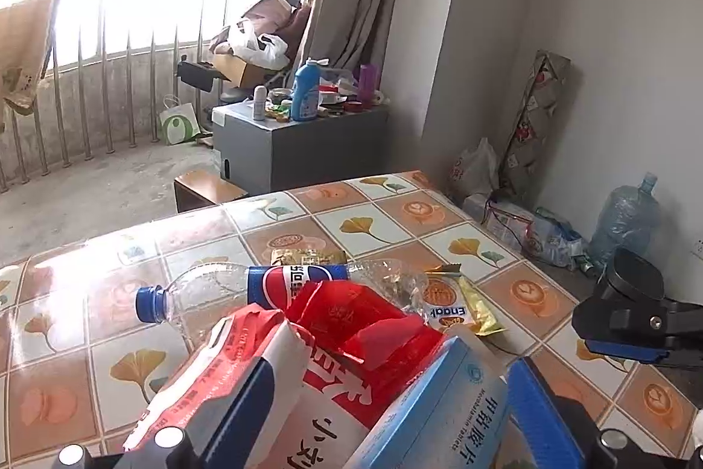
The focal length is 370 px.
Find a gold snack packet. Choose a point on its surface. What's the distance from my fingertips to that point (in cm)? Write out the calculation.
Where the fingertips would meet: at (386, 368), depth ≈ 13.1 cm
Gold snack packet: at (280, 255), depth ≈ 39.7 cm
Forward = object depth - fingertip depth = 39.7 - 13.1 = 26.6 cm
Right of the fingertips ≈ -11.7 cm
Down from the fingertips ≈ -5.2 cm
Total distance = sqrt(forward^2 + right^2 + down^2) = sqrt(26.6^2 + (-11.7)^2 + (-5.2)^2) = 29.5 cm
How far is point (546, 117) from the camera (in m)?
1.431
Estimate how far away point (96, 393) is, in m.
0.217
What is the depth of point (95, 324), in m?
0.268
